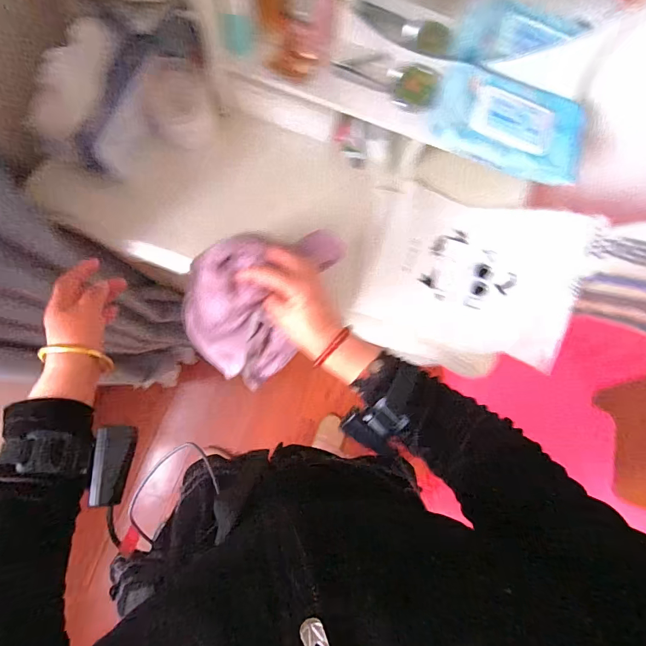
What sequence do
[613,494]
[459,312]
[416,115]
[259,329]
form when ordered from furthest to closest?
1. [613,494]
2. [459,312]
3. [416,115]
4. [259,329]

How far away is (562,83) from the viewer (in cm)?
71.3

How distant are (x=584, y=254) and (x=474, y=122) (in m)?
0.246

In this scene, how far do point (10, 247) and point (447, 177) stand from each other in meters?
0.676

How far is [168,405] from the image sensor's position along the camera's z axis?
4.500 feet

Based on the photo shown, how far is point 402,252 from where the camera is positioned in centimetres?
59.7

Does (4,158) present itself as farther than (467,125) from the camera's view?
Yes

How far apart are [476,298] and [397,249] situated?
0.464 feet

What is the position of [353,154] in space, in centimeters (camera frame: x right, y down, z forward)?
(4.9, -26.5, 61.4)

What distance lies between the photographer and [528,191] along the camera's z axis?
2.177 feet

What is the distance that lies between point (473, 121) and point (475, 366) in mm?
349

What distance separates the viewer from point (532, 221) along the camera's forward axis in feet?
1.919

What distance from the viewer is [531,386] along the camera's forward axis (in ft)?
3.695

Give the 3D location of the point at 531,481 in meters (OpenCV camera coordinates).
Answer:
(0.183, 0.139, 0.342)

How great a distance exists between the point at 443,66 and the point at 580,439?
0.984 m

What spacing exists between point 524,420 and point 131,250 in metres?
1.120

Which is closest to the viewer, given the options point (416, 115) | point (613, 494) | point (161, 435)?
point (416, 115)

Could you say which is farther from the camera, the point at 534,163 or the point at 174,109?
the point at 174,109

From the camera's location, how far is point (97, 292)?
1.341 feet

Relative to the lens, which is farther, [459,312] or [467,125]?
[459,312]

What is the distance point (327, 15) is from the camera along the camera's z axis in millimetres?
499

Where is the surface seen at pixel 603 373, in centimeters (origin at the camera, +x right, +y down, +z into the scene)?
(68.7, 12.4, 95.7)

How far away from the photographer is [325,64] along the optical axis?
53.6 centimetres
